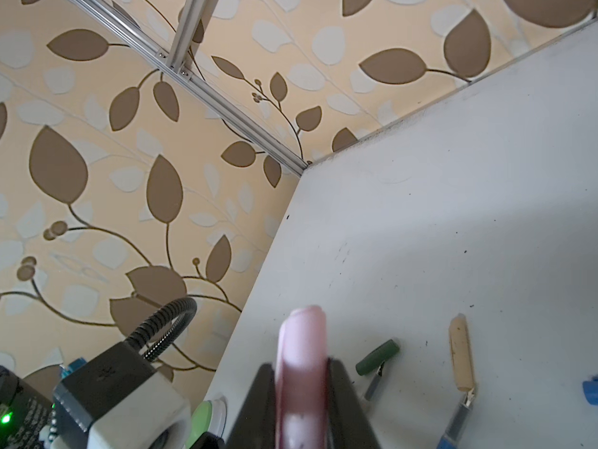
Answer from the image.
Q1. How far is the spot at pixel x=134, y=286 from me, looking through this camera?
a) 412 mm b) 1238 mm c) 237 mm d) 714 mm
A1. d

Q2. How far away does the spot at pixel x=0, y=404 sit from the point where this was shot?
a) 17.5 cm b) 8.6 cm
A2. a

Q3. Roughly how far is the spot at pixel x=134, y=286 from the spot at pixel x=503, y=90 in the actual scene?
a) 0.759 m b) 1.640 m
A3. a

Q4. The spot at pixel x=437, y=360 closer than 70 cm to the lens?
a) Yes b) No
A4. a

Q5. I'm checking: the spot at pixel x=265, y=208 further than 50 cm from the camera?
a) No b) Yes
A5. b

